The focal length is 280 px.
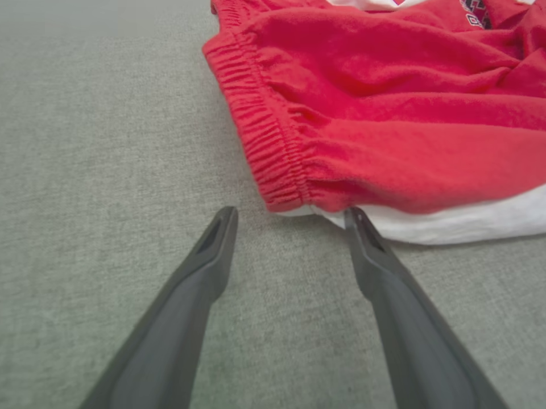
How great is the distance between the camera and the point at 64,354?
3.91 inches

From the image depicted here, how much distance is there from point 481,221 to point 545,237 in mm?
44

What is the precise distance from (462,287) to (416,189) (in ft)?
0.160

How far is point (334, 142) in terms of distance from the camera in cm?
10.6

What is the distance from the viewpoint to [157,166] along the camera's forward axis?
0.141 m

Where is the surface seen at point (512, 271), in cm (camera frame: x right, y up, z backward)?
(10.7, -3.1, -11.5)

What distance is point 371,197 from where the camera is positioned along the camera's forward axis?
4.35 inches

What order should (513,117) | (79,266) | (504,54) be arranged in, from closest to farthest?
(79,266) < (513,117) < (504,54)

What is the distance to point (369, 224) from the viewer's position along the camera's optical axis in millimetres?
90

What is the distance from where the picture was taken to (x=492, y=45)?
174 millimetres

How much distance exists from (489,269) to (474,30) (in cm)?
19.1

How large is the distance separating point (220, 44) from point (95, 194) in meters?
0.087

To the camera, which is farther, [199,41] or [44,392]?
[199,41]

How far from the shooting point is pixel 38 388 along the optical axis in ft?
0.309

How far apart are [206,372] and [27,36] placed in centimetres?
30.1

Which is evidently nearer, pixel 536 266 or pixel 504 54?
pixel 536 266

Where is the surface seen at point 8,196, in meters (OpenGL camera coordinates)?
(-0.120, 0.004, -0.133)

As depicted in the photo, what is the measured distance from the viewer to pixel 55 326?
10.4 cm

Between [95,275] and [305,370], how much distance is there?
87mm

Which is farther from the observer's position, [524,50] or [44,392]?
[524,50]

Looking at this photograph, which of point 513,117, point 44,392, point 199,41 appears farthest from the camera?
point 199,41

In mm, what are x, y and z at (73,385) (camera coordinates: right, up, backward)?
(-65, -59, -95)

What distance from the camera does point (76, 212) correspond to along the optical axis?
127 millimetres
